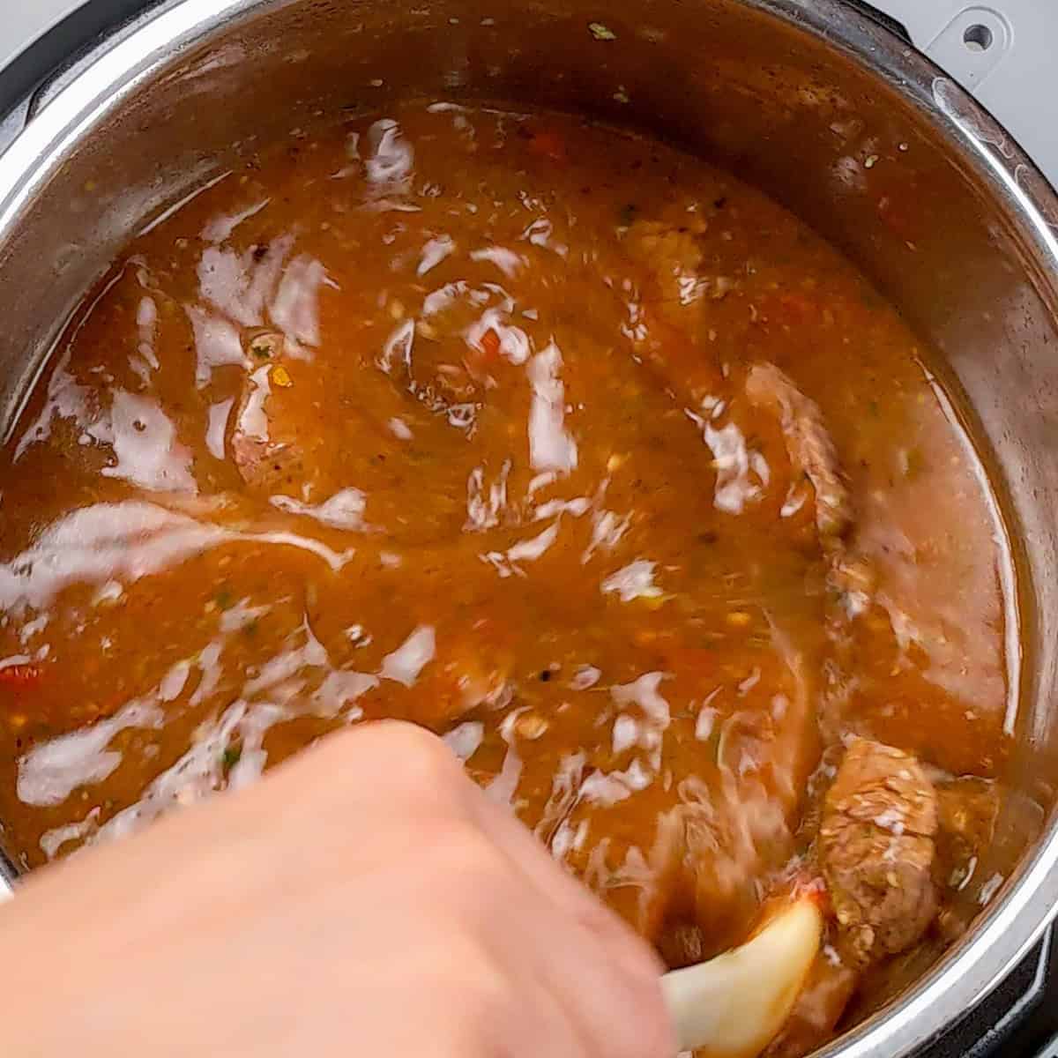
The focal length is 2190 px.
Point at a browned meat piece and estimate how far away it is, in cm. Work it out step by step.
Location: (880, 851)
Endpoints: (878, 742), (880, 954)
Size in the image = √((880 - 878)² + (954 - 742)²) = 212 px
Actual size ≈ 4.4 cm
Depth = focal length · actual size / size in the image = 2190 · 4.4 / 212 = 45.5 cm
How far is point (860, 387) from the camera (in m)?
0.517
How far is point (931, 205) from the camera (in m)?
0.500
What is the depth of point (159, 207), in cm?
52.3
